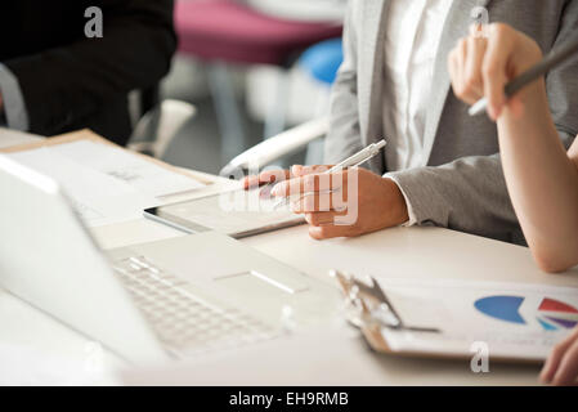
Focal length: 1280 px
How far is the clipboard clip from me, looking through this camera? -> I'd estimate 106.2 cm.
How far is the clipboard at [391, 322] from me, looking through this camera? -> I'd estimate 103.4 cm.
How far is the pen at [346, 164] from me, looking through this camera? -> I'd estimate 129.0 cm.
How far is the laptop keyboard from me, looking through this camera? -> I'd estimate 105.6 cm.
How far is point [321, 187] from me, looking through this camera? -> I'd estimate 126.1 cm.
How far is point [249, 290] from me, looking through this camera? -> I'd estimate 110.4 cm.
How far is point [476, 276] from me, looking through this camera? -> About 117.8 cm from the camera.
i need the depth for point [305, 312] -> The depth is 106.6 cm.
